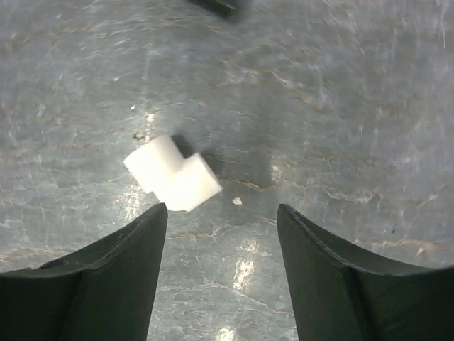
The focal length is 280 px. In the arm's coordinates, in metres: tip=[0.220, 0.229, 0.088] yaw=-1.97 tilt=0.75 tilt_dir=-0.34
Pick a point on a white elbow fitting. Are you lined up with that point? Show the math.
White elbow fitting: pixel (183, 184)
Where the gripper would land, going straight down: (228, 185)
Offset right in the image ≈ -0.030 m
Offset up in the image ≈ 0.007 m
Image right, in the arm's axes = (cos(yaw), sin(yaw)) = (cos(-1.97), sin(-1.97)) = (-0.389, -0.921)
Image up, in the arm's axes = (-sin(yaw), cos(yaw)) = (0.921, -0.389)
Move = offset right * image right + offset up * image up = -0.030 * (-0.389, -0.921) + 0.007 * (0.921, -0.389) = (0.018, 0.025) m
New position = tip + move = (0.220, 0.229) + (0.018, 0.025) = (0.238, 0.254) m
Distance to move = sqrt(0.018^2 + 0.025^2) = 0.031 m
Lined up (within 0.02 m)? 0.031 >= 0.02, so no
